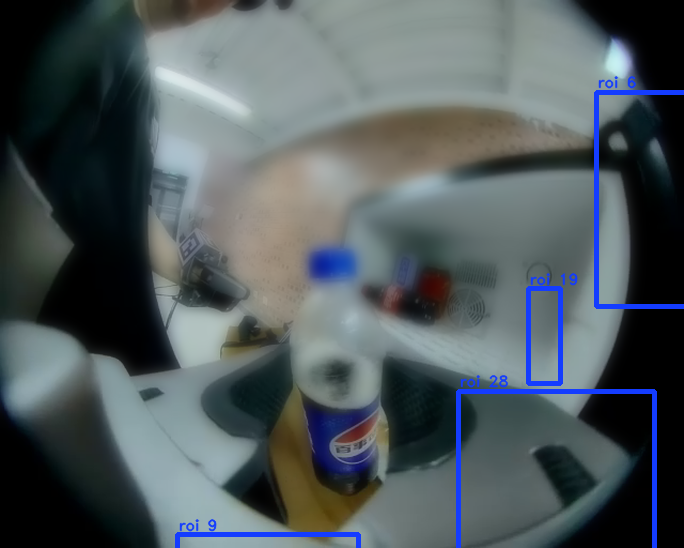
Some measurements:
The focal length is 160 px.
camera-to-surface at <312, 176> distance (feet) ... 4.8
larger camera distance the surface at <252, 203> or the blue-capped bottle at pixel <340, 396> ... surface at <252, 203>
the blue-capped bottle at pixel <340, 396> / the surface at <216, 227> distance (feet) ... 12.4
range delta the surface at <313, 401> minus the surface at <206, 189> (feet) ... -9.3
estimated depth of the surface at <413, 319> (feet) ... 0.9
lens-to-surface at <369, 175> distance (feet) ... 3.8
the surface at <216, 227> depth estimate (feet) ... 9.0
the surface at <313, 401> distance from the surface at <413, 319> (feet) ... 0.8
